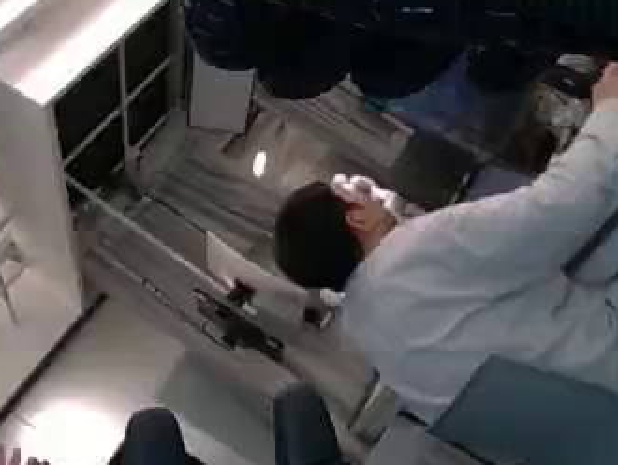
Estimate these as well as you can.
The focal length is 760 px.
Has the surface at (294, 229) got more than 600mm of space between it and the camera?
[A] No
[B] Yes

B

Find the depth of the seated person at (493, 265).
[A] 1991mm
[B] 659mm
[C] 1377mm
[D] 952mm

D

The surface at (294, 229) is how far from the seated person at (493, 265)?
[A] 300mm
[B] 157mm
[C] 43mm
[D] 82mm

A

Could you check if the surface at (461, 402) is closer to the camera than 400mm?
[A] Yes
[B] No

B

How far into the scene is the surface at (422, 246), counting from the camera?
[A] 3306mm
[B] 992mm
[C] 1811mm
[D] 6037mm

B

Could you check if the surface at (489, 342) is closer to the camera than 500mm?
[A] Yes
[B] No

B

